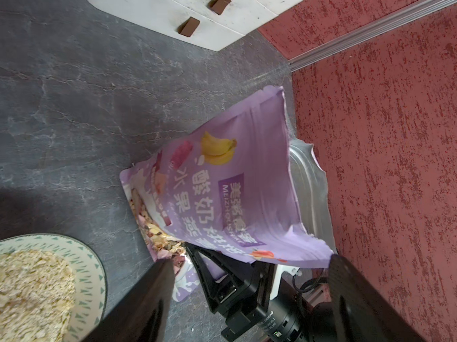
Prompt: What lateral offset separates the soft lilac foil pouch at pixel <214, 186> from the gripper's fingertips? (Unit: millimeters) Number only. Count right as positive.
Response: -25

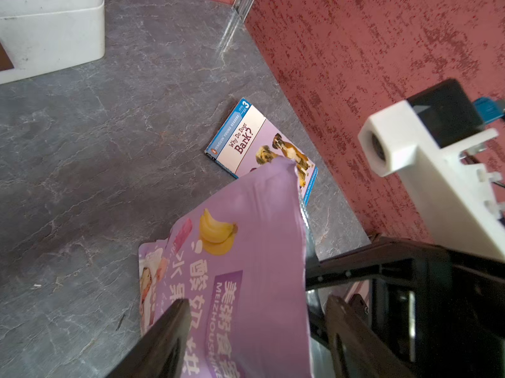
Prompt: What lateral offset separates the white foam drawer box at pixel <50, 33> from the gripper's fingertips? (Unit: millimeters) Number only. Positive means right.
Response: -243

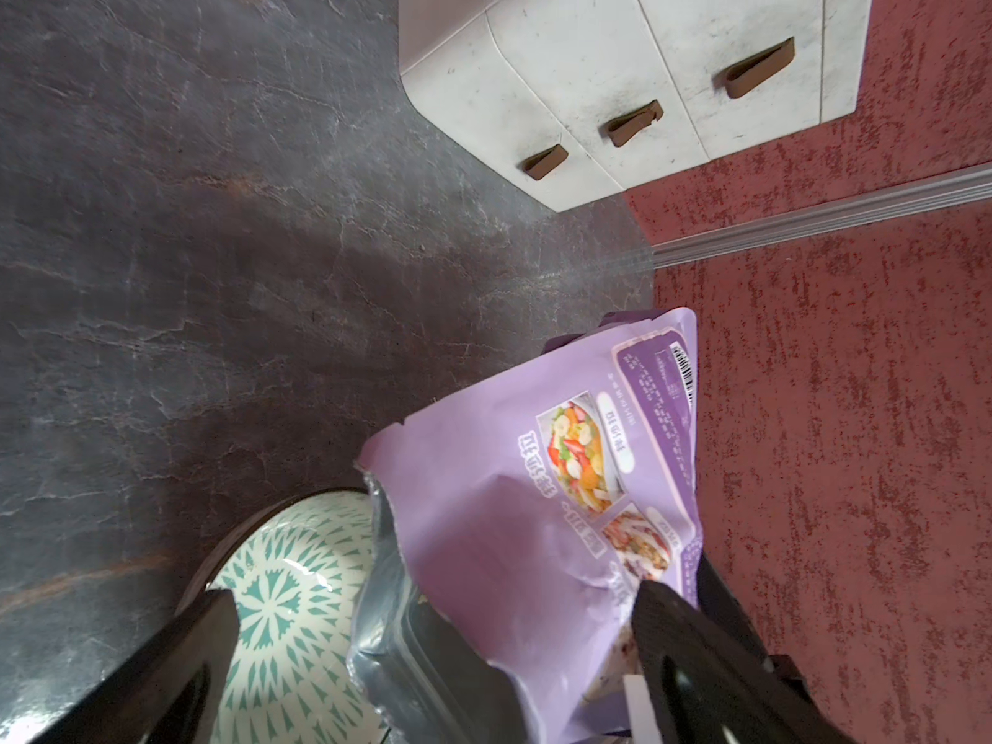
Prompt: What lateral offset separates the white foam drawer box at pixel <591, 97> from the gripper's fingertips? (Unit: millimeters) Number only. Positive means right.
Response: +113

